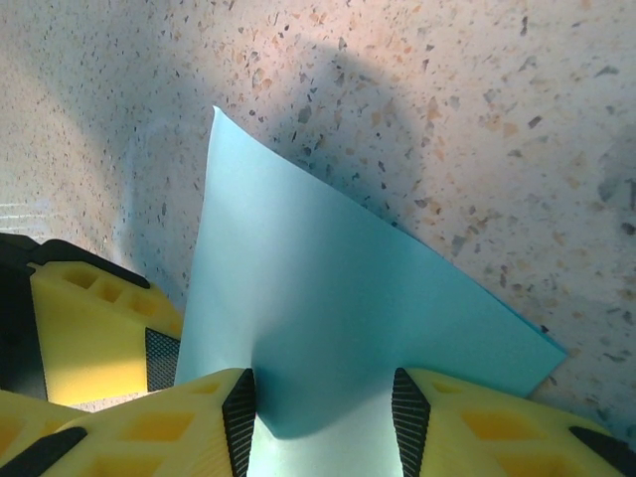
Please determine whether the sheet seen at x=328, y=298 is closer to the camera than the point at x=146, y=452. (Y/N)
N

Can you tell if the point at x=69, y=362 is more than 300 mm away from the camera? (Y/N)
N

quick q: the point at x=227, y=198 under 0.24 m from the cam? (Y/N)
Y

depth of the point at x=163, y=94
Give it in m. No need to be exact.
0.15 m

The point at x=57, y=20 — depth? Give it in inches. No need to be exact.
9 in

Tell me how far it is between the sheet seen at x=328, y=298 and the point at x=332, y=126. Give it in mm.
44 mm

